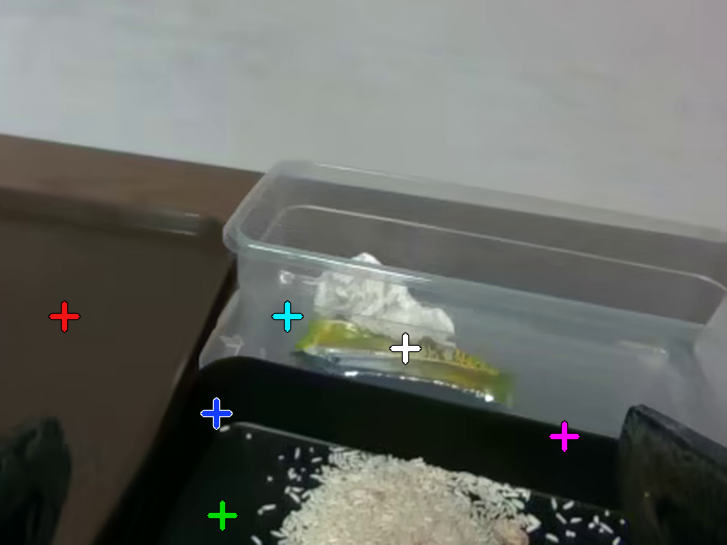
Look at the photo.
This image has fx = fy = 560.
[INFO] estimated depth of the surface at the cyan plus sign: 36.2 centimeters
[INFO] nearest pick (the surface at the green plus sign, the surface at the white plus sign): the surface at the green plus sign
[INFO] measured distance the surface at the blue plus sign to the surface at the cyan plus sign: 8.6 centimeters
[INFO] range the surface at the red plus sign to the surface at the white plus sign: 23.0 centimeters
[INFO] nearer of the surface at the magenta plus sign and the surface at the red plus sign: the surface at the magenta plus sign
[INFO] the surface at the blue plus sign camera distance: 29.7 centimeters
